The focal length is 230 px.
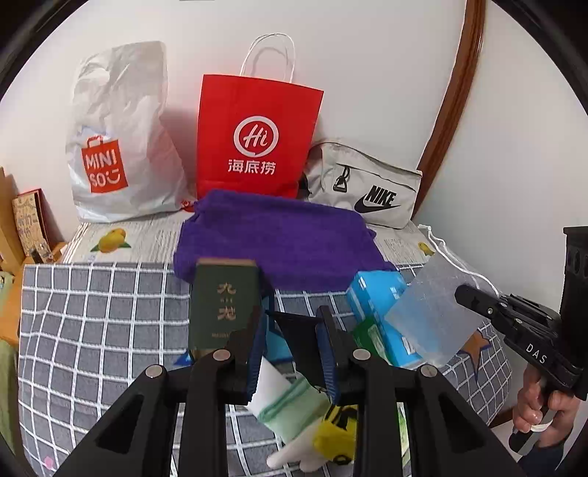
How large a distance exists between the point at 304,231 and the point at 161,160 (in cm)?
30.7

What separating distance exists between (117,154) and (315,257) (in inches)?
15.11

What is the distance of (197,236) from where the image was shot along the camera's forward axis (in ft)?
1.049

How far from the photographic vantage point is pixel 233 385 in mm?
65

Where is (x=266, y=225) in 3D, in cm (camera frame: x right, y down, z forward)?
(-4.7, -5.8, 43.7)

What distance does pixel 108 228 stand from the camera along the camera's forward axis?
32.9cm

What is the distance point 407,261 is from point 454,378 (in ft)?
0.967

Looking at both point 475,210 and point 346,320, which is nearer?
point 346,320

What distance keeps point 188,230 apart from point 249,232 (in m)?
0.124

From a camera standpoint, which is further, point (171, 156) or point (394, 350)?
point (171, 156)

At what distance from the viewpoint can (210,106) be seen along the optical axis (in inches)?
12.68

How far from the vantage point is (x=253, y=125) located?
36.6cm

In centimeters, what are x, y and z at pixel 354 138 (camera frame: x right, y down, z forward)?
(18.3, -33.2, 56.6)

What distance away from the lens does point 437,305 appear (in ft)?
0.602

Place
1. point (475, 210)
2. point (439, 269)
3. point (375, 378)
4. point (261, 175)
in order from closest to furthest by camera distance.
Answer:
point (375, 378) < point (439, 269) < point (261, 175) < point (475, 210)

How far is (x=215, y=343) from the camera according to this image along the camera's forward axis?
19.5 centimetres

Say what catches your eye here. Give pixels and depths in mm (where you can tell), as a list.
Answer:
- purple towel (283,239): 419 mm
- grey checked blanket (92,330)
- red paper bag (257,139): 388 mm
- green box (220,304): 226 mm
- yellow plush toy (336,432): 147 mm
- clear plastic pouch (434,315)

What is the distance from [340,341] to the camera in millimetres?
83
